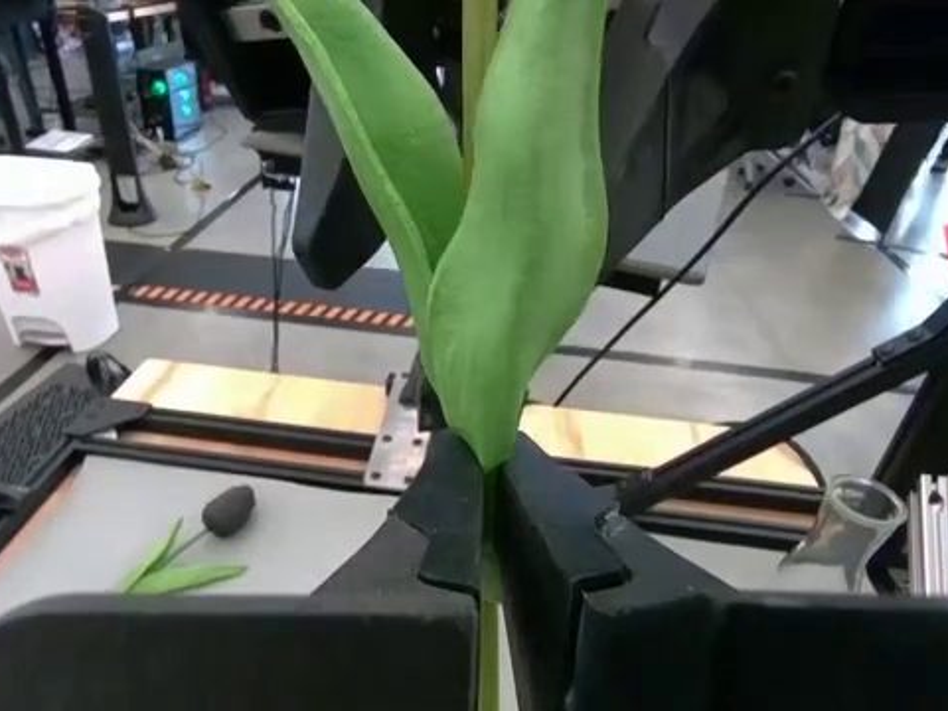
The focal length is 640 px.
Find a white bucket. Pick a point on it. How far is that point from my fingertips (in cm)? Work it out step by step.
Where the fingertips would meet: pixel (485, 473), depth ≈ 11.0 cm
White bucket: pixel (18, 198), depth ≈ 196.8 cm
Ahead = object depth − fingertip depth = 196.8 − 11.0 = 185.8 cm
Right of the fingertips ≈ -127.4 cm
Down from the fingertips ≈ -52.5 cm
Distance = √(ahead² + right² + down²) = √(185.8² + (-127.4)² + (-52.5)²) = 231.3 cm
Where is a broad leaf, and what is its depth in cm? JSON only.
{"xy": [180, 579], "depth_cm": 49.9}
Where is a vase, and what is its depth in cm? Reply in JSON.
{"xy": [862, 514], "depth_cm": 41.2}
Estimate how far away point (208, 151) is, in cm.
432.3
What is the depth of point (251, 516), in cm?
55.6
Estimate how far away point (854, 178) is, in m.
3.538
